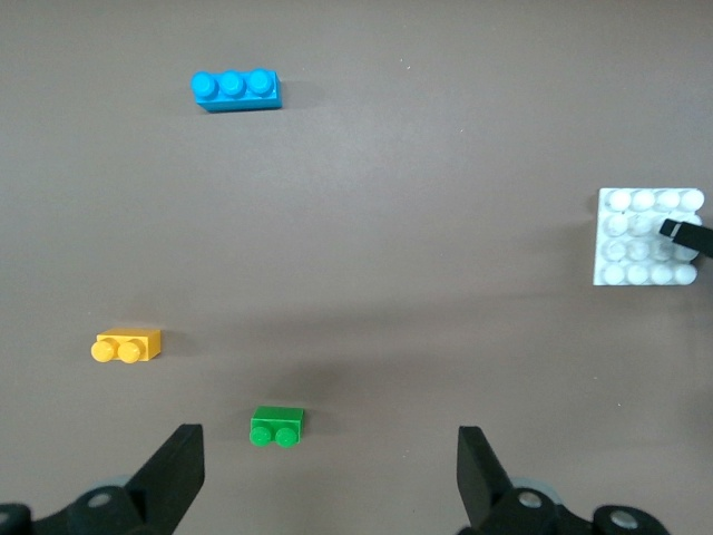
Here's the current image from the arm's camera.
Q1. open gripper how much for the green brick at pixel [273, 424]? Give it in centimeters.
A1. About 6.3 centimeters

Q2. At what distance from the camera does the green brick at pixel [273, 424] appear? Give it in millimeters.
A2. About 544 millimeters

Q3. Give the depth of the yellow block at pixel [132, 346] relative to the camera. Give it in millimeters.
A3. About 516 millimeters

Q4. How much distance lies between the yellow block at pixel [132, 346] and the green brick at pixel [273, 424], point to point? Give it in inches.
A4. About 7.7 inches

